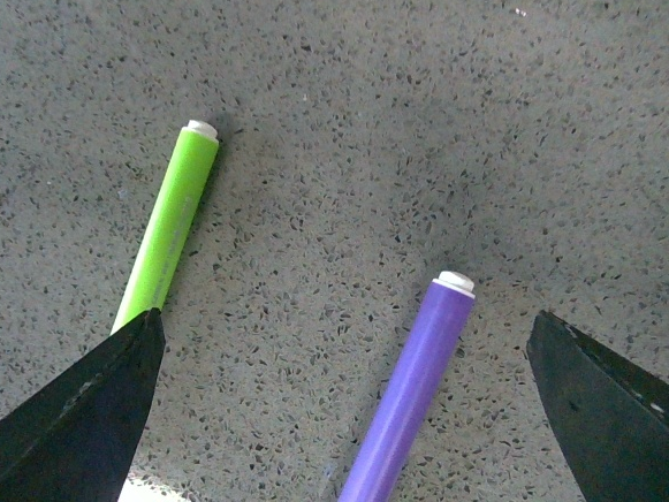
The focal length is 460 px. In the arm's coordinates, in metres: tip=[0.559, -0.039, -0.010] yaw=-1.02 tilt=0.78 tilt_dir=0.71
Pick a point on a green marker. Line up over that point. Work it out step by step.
Green marker: pixel (197, 145)
Where the gripper would land: (350, 337)
Error right in the image ≈ -0.056 m
Error up in the image ≈ 0.068 m
Image right, in the arm's axes = (cos(yaw), sin(yaw)) = (cos(-1.02), sin(-1.02)) = (0.523, -0.852)
Image up, in the arm's axes = (-sin(yaw), cos(yaw)) = (0.852, 0.523)
Move = error right · image right + error up · image up = -0.056 · (0.523, -0.852) + 0.068 · (0.852, 0.523) = (0.029, 0.083) m
Target = tip + move = (0.559, -0.039) + (0.029, 0.083) = (0.588, 0.044) m
Length of the move = √(0.029² + 0.083²) = 0.088 m
Lined up before moving (within 0.02 m)? 0.088 ≥ 0.02, so no
